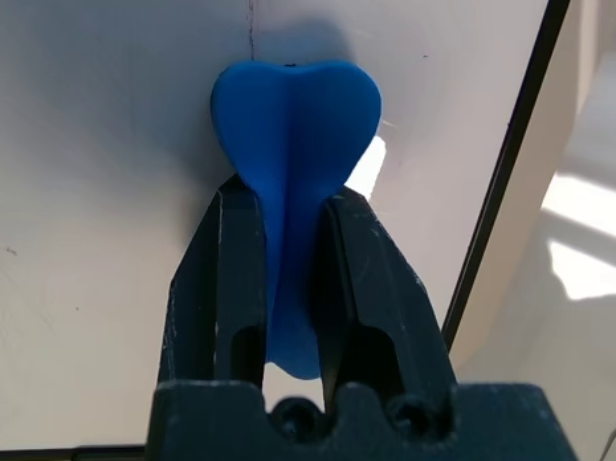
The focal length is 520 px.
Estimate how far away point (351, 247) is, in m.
0.094
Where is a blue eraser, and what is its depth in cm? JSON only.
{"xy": [296, 123], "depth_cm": 10.7}
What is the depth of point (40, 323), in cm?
14.8
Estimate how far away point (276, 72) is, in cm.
10.6
